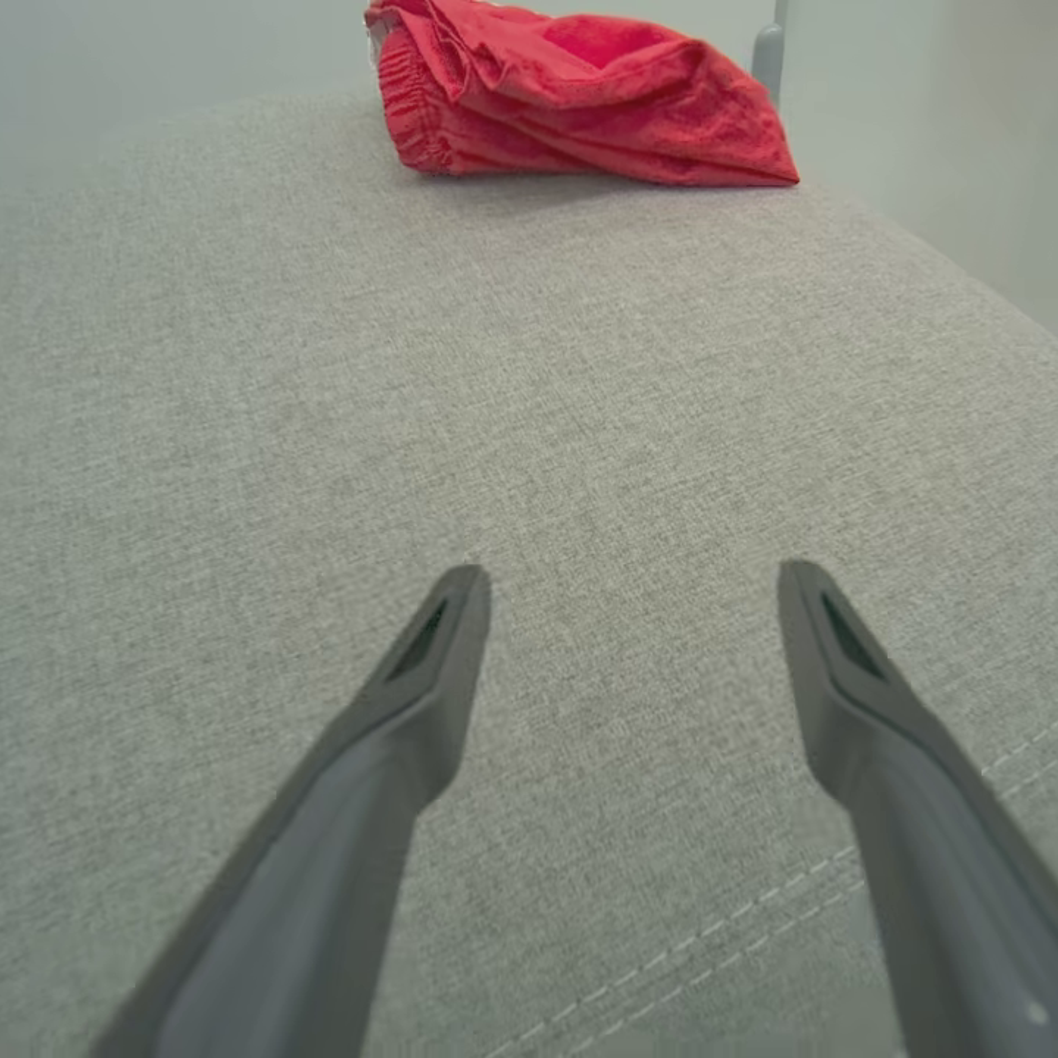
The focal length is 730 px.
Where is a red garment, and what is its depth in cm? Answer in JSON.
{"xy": [523, 93], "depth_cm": 24.8}
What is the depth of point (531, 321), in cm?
23.8
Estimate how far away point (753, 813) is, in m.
0.155
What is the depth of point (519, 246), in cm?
26.7
